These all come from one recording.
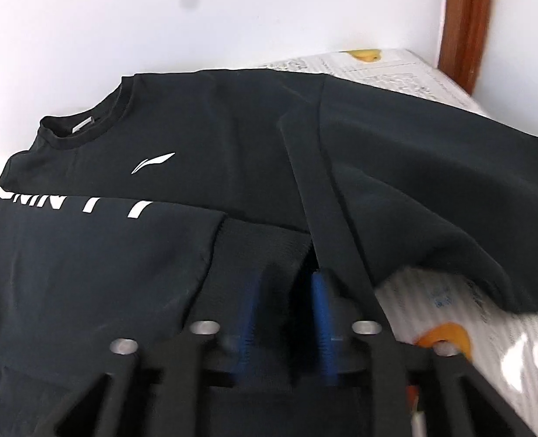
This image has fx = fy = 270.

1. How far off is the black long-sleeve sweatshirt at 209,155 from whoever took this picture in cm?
~20cm
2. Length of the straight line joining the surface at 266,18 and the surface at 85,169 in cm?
~27cm
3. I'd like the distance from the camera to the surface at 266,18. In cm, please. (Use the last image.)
~26cm
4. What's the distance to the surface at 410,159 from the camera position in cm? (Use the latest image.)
~15cm
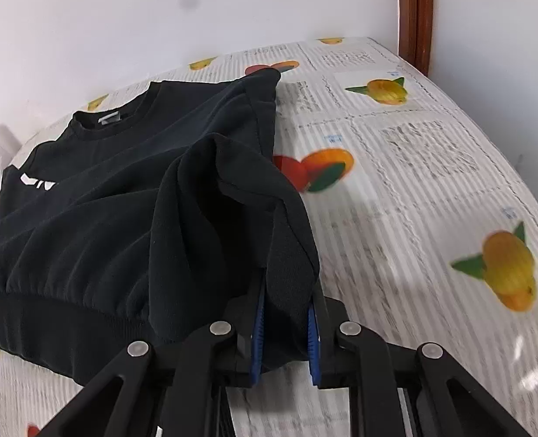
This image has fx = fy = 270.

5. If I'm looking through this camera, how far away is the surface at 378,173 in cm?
~20cm
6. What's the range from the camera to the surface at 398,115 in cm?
~24cm
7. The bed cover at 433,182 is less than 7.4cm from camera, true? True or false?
false
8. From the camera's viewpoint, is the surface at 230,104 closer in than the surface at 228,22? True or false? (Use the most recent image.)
true
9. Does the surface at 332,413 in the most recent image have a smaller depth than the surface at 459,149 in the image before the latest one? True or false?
true
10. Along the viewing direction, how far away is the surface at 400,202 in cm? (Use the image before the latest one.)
~13cm
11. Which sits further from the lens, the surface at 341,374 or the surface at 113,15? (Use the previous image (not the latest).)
the surface at 113,15
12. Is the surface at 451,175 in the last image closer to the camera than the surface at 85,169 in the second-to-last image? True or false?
true
